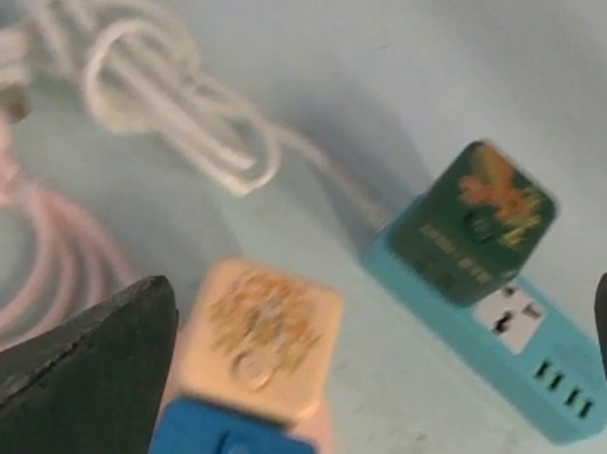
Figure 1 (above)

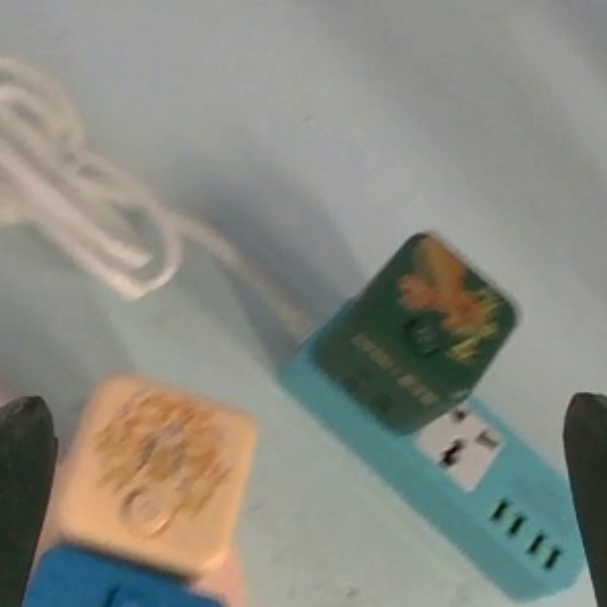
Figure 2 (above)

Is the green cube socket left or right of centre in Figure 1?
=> right
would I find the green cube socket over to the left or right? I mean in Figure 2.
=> right
